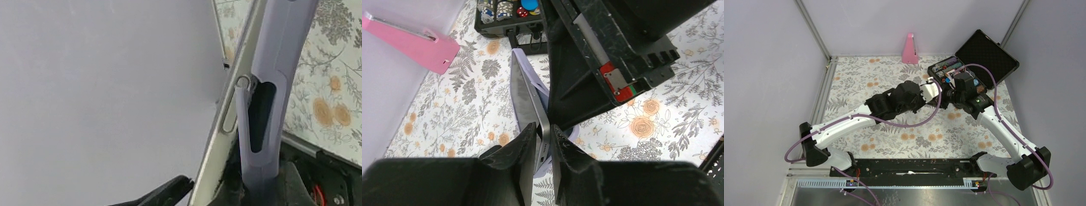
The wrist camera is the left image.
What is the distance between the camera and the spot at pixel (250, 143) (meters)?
About 0.116m.
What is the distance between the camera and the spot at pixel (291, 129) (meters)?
About 0.613m.
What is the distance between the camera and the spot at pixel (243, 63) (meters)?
About 0.113m.
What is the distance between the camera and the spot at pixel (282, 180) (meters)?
About 0.116m.
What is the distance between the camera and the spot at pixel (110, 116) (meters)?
About 0.807m.
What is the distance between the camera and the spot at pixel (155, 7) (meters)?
About 0.792m.
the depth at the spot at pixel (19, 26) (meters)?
About 0.728m.
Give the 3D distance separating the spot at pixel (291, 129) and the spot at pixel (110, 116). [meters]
About 0.346m.
